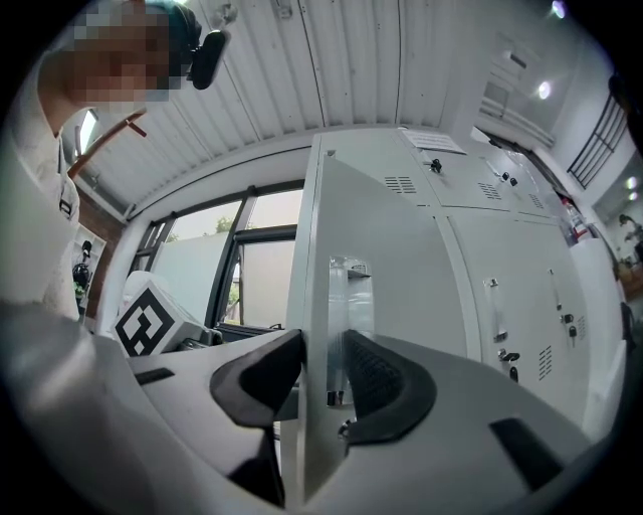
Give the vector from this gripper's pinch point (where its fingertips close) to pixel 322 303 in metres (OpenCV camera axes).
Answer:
(0.006, -0.019, 0.000)

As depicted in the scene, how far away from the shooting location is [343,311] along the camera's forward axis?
0.362 ft

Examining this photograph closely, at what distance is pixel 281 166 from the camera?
4.690ft

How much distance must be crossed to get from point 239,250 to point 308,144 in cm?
121.3

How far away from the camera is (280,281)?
1.195 meters

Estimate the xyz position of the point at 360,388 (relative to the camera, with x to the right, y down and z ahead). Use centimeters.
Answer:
(2.3, 8.4, 7.6)

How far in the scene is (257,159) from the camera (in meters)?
1.358

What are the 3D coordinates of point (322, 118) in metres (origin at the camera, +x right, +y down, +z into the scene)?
(-0.019, -1.368, 1.199)

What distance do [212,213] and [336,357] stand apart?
2.235 meters

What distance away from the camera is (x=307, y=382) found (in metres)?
0.086

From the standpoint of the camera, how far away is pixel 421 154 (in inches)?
14.52

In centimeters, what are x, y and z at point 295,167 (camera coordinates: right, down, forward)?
(-29.2, -92.6, 144.2)

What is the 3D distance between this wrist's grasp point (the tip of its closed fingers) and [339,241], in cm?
7.1

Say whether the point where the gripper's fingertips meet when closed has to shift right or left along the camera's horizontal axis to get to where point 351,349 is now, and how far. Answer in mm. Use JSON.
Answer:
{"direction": "right", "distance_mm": 26}

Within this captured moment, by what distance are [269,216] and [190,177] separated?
1.331 meters

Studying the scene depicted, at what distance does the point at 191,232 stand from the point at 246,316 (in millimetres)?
1437

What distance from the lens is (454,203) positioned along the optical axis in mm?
272

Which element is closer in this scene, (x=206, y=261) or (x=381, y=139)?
(x=381, y=139)

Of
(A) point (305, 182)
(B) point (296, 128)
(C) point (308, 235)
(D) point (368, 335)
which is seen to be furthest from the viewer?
(B) point (296, 128)

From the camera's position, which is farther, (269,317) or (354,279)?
(269,317)

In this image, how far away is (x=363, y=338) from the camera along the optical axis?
0.088 metres

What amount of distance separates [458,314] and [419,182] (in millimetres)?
307

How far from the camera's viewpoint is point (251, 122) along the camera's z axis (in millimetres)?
1178

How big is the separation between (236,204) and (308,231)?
1.781 meters

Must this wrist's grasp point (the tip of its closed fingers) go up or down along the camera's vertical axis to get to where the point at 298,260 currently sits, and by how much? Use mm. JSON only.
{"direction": "up", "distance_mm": 46}

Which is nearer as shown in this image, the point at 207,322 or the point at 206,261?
the point at 207,322

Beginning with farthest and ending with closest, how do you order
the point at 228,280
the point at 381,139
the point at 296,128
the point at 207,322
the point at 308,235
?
the point at 296,128
the point at 228,280
the point at 207,322
the point at 381,139
the point at 308,235
